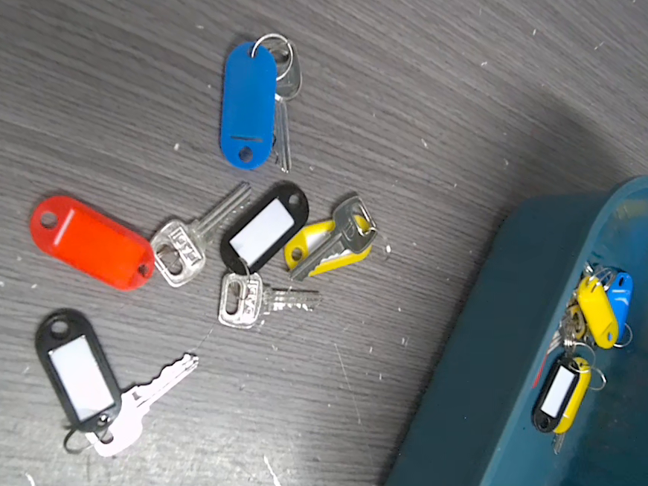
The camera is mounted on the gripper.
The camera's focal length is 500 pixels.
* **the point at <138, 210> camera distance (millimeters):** 198
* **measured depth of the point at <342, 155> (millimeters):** 246
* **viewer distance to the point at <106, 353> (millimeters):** 195
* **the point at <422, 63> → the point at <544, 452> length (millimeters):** 243
